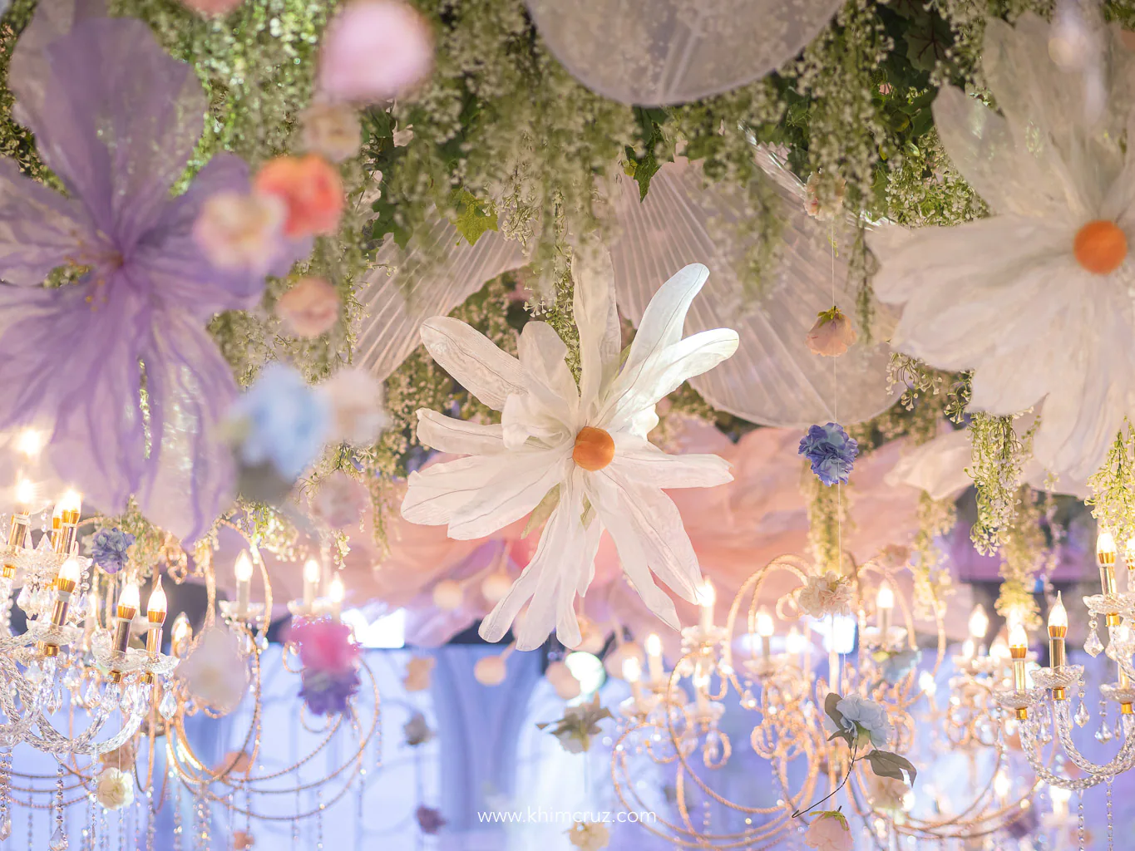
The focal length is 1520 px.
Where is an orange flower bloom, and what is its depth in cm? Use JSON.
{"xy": [304, 193], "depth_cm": 158.0}
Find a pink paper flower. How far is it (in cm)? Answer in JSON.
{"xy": [241, 230], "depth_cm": 157.8}
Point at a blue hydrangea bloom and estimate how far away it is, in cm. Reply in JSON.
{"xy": [282, 421], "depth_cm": 158.9}
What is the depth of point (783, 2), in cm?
162.9
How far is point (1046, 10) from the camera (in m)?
1.800
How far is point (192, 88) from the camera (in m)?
1.643
